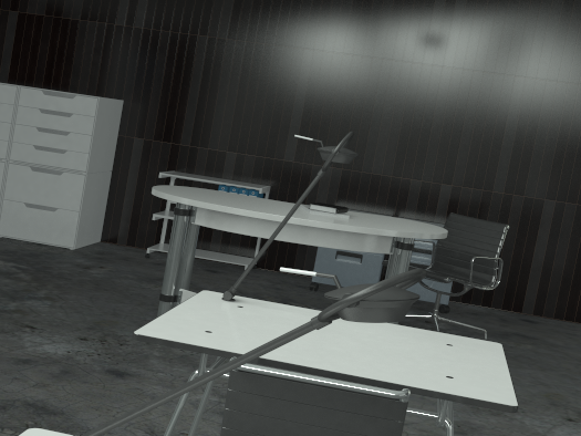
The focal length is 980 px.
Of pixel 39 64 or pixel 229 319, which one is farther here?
pixel 39 64

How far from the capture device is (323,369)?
227 cm

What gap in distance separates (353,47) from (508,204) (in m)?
1.67

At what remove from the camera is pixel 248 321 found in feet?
8.70

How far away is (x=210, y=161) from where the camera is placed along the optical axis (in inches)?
305

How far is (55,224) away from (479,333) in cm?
321

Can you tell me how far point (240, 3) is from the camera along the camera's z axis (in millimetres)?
7639

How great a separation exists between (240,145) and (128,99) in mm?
988

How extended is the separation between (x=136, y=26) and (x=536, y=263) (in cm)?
361

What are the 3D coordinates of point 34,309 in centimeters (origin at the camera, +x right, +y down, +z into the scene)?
(-138, 49, 525)

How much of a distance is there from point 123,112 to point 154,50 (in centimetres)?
56

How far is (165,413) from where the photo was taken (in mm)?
3867

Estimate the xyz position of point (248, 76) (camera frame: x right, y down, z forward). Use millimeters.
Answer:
(-331, -1108, 7663)

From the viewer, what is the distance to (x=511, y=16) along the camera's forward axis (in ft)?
24.1

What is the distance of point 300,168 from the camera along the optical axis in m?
7.66

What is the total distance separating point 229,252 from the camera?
7.80 m

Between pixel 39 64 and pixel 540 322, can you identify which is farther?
pixel 39 64

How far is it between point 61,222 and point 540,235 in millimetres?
3603

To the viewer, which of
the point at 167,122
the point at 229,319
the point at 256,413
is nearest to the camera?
the point at 256,413

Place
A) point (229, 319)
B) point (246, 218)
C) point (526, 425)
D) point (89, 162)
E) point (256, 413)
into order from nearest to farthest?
point (256, 413) → point (229, 319) → point (526, 425) → point (246, 218) → point (89, 162)

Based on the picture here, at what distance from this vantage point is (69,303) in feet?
18.1

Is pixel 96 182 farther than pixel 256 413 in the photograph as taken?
Yes

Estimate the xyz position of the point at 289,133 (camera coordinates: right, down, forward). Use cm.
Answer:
(-1, -66, 765)
